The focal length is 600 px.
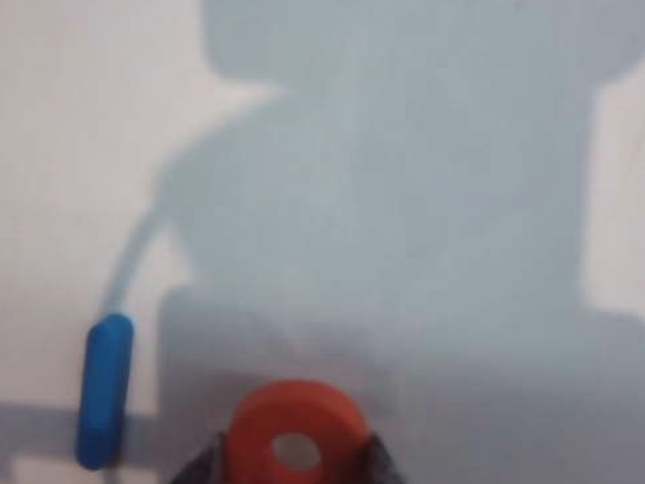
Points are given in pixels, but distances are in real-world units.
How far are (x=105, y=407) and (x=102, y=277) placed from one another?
0.085ft

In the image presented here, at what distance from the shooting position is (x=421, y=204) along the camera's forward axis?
0.109 metres

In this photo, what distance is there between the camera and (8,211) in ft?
0.410

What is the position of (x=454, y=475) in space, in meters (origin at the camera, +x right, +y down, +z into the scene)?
(0.026, 0.045, 0.119)

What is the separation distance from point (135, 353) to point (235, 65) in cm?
6.1

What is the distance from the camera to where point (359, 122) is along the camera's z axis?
108mm

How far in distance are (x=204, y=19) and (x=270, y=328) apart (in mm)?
59

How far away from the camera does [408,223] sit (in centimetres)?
11.0

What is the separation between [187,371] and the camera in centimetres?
12.5

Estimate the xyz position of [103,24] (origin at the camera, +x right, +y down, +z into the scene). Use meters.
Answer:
(-0.041, -0.041, 0.113)

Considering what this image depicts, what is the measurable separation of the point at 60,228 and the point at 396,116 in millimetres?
71

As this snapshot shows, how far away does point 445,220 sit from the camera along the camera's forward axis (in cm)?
10.9

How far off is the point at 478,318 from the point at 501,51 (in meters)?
0.048

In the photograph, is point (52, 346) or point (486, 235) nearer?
point (486, 235)

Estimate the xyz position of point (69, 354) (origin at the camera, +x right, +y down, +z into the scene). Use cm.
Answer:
(-5.2, 2.3, 12.9)

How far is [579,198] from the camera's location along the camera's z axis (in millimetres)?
104

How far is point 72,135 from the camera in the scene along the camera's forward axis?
11.9 centimetres

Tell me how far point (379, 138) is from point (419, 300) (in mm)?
31

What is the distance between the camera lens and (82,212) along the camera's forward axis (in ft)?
0.400
